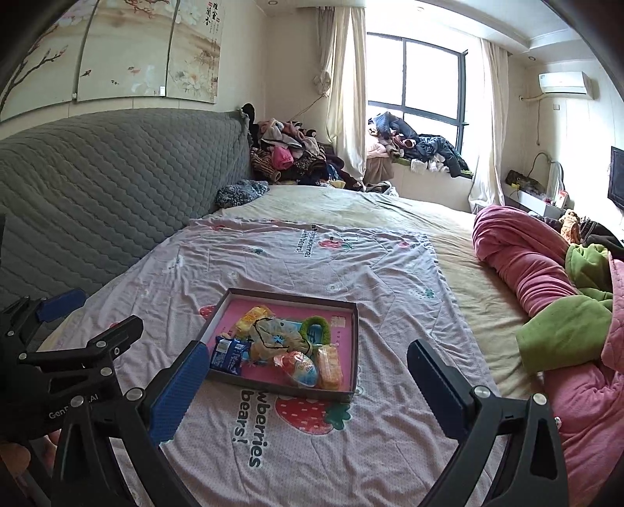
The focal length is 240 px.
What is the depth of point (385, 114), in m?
2.46
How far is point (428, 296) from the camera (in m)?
0.58
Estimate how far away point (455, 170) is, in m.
2.28
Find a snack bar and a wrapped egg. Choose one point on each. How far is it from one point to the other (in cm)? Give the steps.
Snack bar: at (329, 366), depth ≈ 38.1 cm
Wrapped egg: at (299, 364), depth ≈ 35.6 cm
Difference across the image ≈ 5.1 cm
Depth difference = 38.1 - 35.6 = 2.5 cm
Total distance = √(difference across the image² + depth difference²) = √(5.1² + 2.5²) = 5.7 cm
